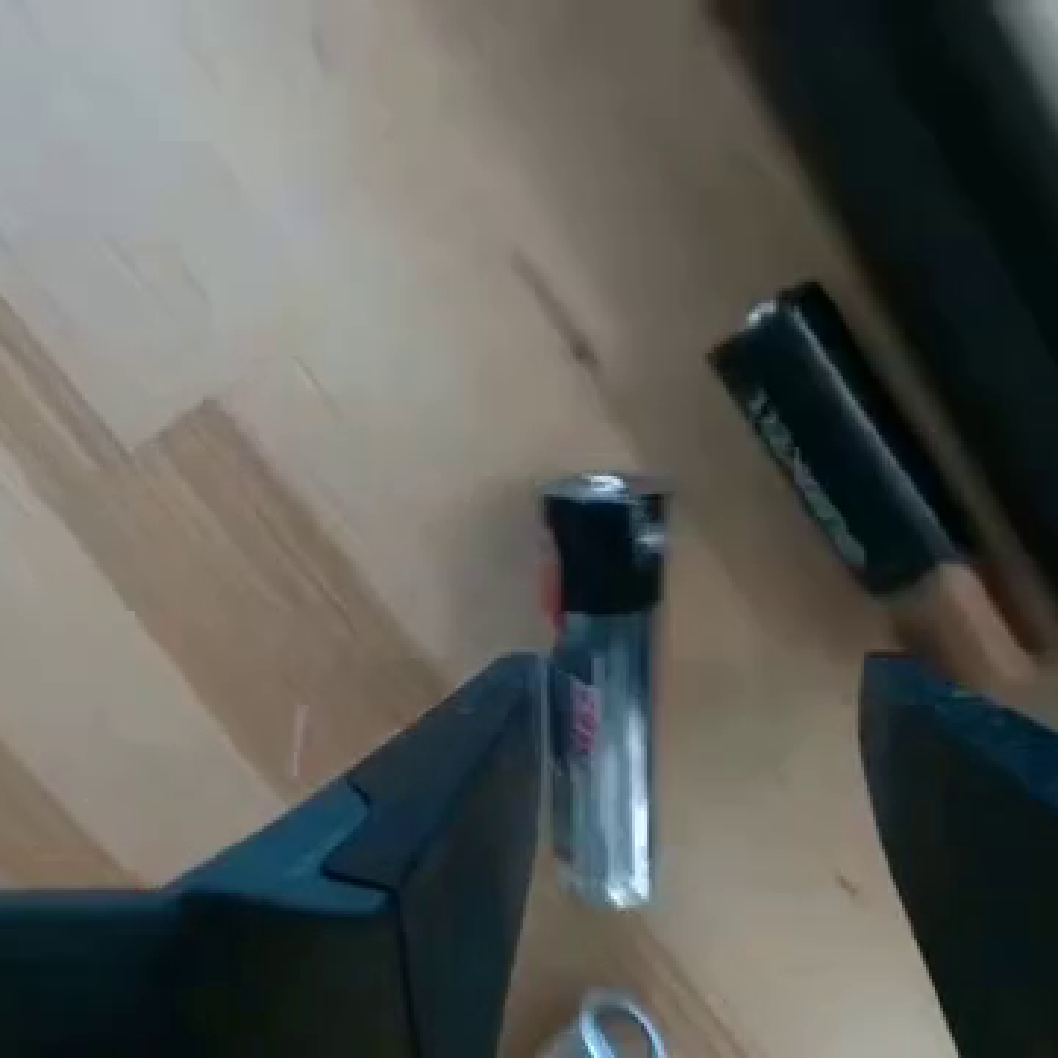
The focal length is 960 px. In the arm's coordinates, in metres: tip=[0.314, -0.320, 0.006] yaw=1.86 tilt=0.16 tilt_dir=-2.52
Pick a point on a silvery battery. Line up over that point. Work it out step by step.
Silvery battery: at (606, 721)
Where the gripper would land: (711, 658)
Gap right in the image: about -0.012 m
Gap up in the image: about -0.006 m
Image right, in the arm's axes = (cos(yaw), sin(yaw)) = (cos(1.86), sin(1.86)) = (-0.285, 0.958)
Image up, in the arm's axes = (-sin(yaw), cos(yaw)) = (-0.958, -0.285)
Move = gap right * image right + gap up * image up = -0.012 * (-0.285, 0.958) + (-0.006) * (-0.958, -0.285) = (0.009, -0.010) m
New position = tip + move = (0.314, -0.320) + (0.009, -0.010) = (0.323, -0.330) m
Distance to move = sqrt(0.009^2 + (-0.010)^2) = 0.013 m
Lined up to begin with (within 0.02 m)? 0.013 < 0.02, so yes
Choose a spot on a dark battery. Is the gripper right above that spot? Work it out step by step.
Dark battery: at (844, 468)
Where the gripper would land: (711, 658)
Gap right in the image: about 0.014 m
Gap up in the image: about 0.025 m
Image right, in the arm's axes = (cos(yaw), sin(yaw)) = (cos(1.86), sin(1.86)) = (-0.285, 0.958)
Image up, in the arm's axes = (-sin(yaw), cos(yaw)) = (-0.958, -0.285)
Move = gap right * image right + gap up * image up = 0.014 * (-0.285, 0.958) + 0.025 * (-0.958, -0.285) = (-0.028, 0.006) m
New position = tip + move = (0.314, -0.320) + (-0.028, 0.006) = (0.286, -0.314) m
Distance to move = sqrt((-0.028)^2 + 0.006^2) = 0.029 m
Lined up (within 0.02 m)? 0.029 >= 0.02, so no
